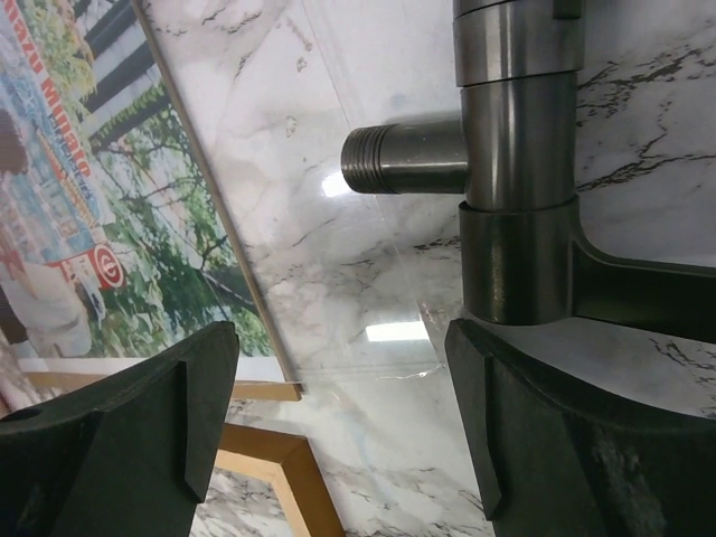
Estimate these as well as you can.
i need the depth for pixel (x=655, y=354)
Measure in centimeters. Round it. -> The camera is 12 cm from pixel (x=655, y=354).
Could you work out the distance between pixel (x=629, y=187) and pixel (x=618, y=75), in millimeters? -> Estimated: 27 mm.
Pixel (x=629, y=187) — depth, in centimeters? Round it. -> The camera is 11 cm from pixel (x=629, y=187).
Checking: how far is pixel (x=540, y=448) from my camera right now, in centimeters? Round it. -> 8 cm or so.
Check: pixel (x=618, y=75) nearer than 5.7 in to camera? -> yes
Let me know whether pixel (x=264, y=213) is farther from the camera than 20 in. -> no
